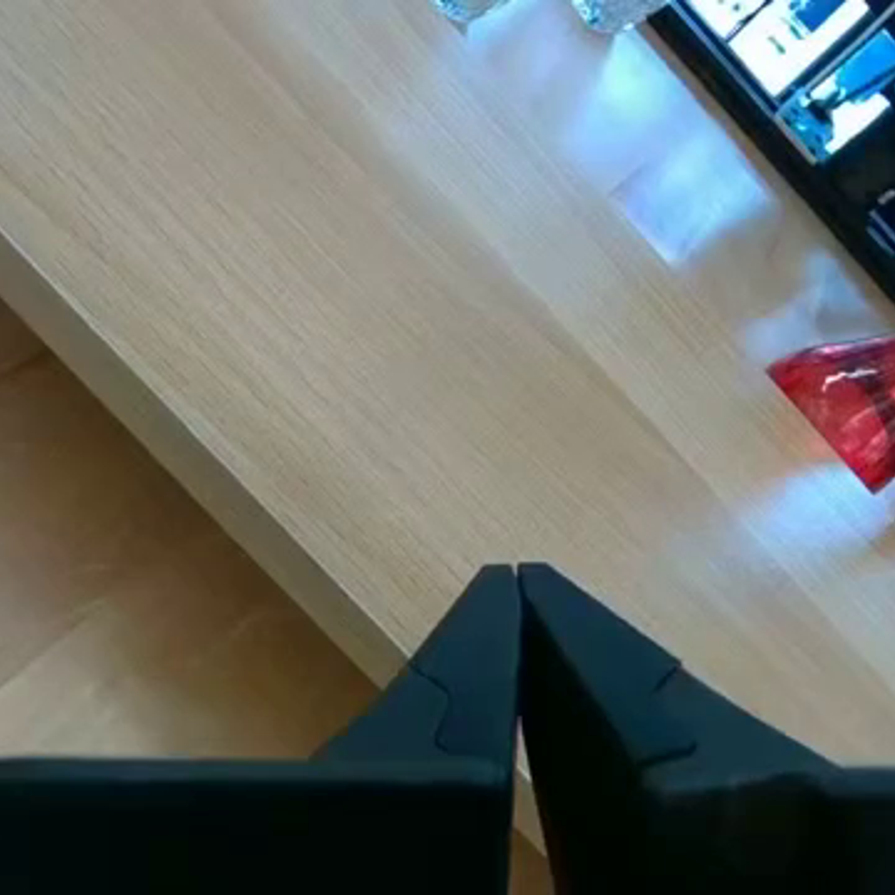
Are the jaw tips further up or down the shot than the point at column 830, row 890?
Up
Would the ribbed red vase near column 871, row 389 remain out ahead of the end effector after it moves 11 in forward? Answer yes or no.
No
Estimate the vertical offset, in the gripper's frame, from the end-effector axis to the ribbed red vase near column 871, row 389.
Down 1.1 in
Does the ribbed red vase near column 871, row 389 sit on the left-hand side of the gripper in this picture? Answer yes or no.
No
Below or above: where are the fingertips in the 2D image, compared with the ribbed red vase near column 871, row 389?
Below
